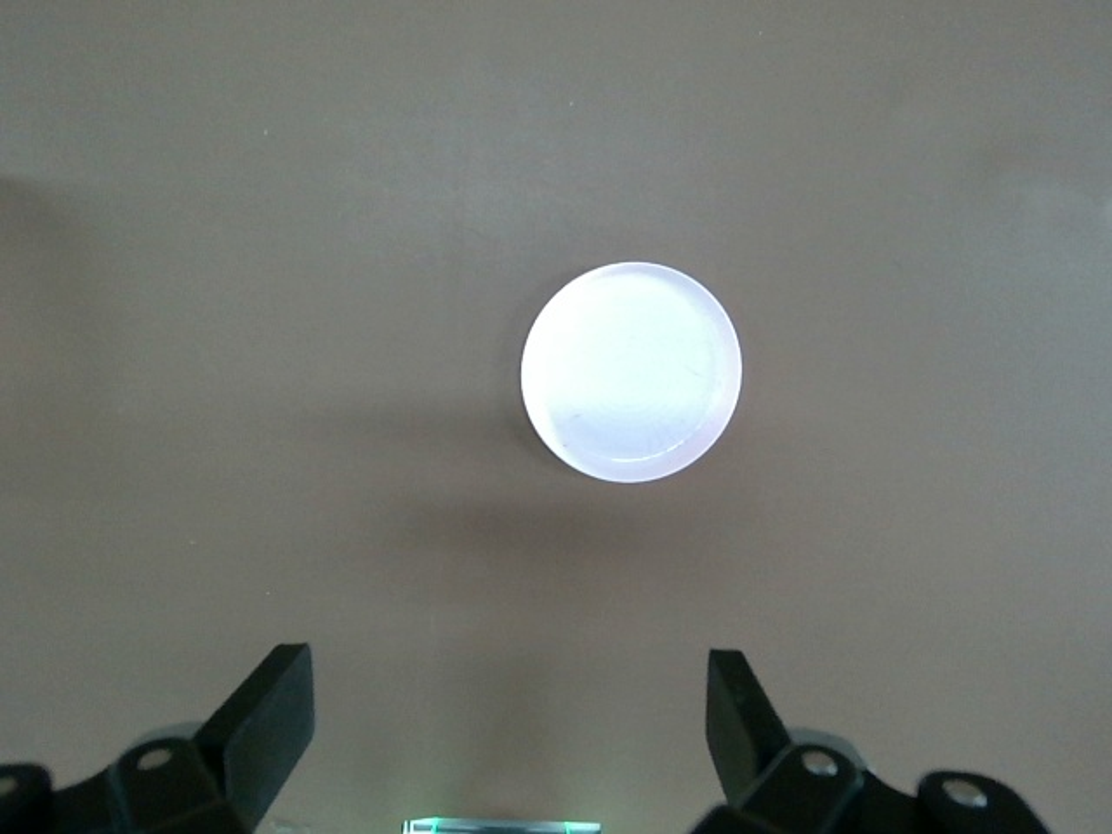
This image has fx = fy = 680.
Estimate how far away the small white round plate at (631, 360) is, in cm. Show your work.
Physical size ≈ 18.5 cm
Edges: (553, 450), (709, 294)
Size in the image = √((709 - 553)² + (450 - 294)²) = 221 px
Depth = focal length · physical size / size in the image = 680 · 18.5 / 221 = 56.9 cm
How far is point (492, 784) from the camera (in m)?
0.65
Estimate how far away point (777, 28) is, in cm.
52.8
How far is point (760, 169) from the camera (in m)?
0.55
